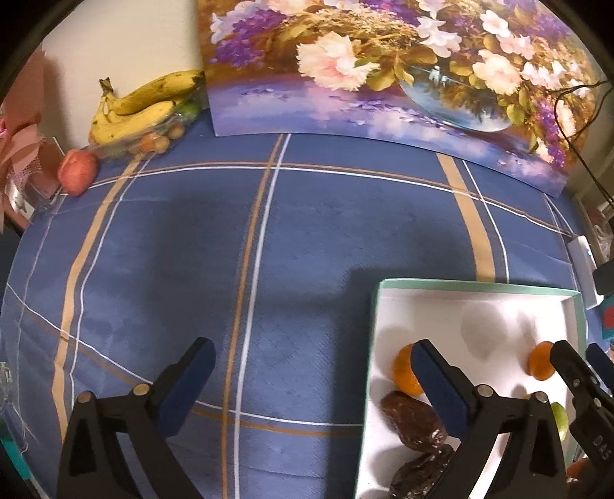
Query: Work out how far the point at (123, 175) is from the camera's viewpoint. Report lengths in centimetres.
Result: approx. 23.7 cm
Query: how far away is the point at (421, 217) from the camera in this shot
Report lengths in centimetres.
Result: approx. 19.8 cm
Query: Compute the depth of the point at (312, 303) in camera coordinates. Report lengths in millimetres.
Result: approx. 169 mm
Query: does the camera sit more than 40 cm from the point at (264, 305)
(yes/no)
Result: no
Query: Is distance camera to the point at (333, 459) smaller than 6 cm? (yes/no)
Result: no
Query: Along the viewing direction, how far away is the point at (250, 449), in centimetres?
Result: approx. 12.7 cm
